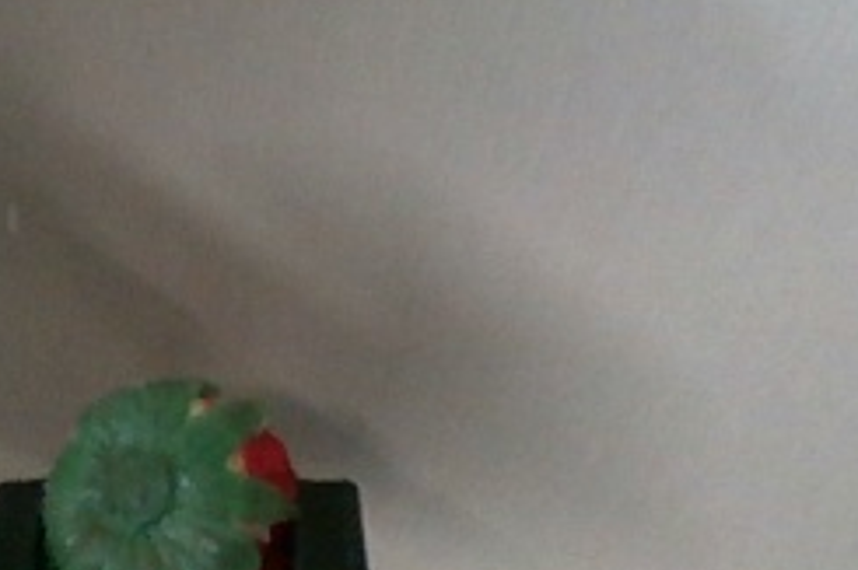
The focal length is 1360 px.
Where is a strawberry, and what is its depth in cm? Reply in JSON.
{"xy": [169, 501], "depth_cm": 13.7}
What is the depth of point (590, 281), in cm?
15.9
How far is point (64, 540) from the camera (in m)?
0.137
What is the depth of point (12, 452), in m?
0.170
